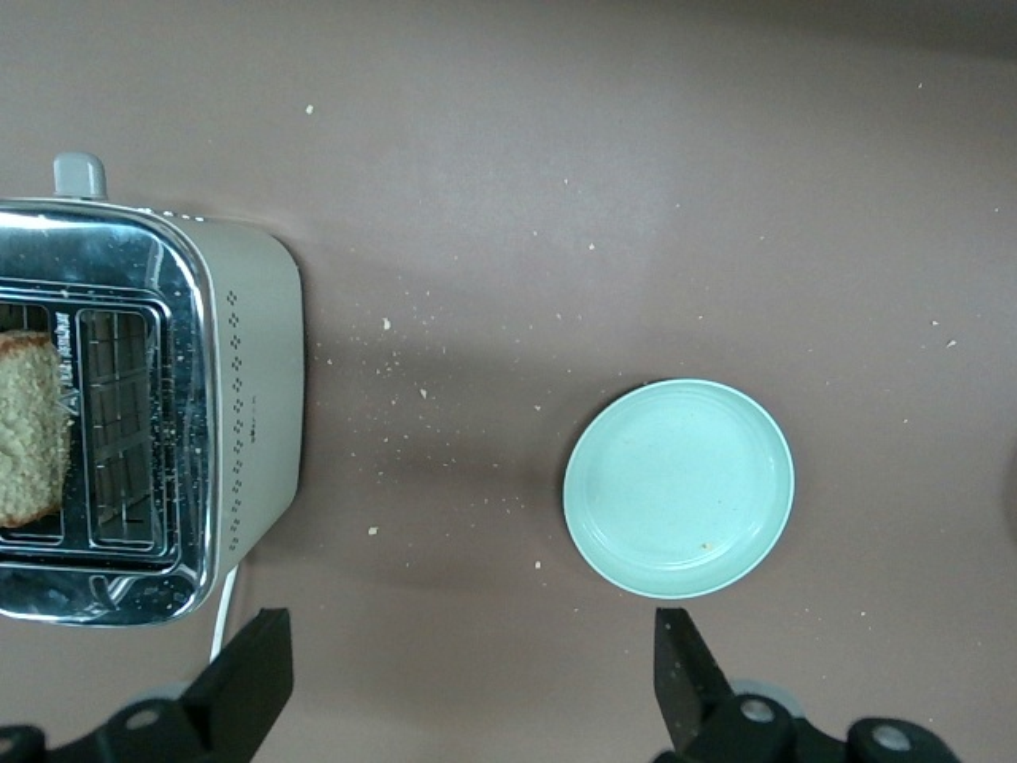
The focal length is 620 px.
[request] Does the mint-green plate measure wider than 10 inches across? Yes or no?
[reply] no
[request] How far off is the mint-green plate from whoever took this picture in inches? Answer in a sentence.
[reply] Looking through the camera, the mint-green plate is about 21.3 inches away.
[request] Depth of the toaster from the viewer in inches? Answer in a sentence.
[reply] The depth of the toaster is 13.0 inches.
